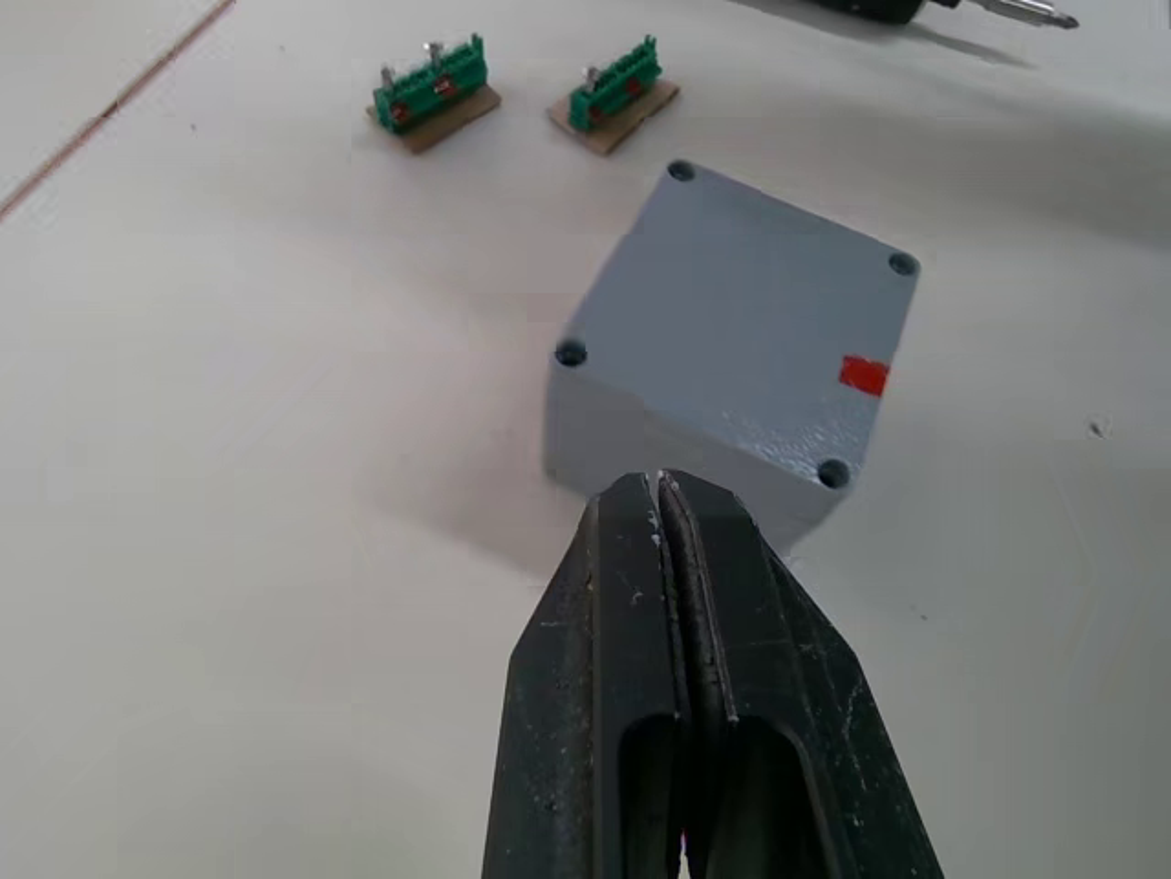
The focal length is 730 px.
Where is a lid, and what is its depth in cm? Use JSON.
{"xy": [734, 310], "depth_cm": 16.9}
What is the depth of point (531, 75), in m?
0.293
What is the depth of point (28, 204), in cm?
23.5
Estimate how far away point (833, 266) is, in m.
0.179
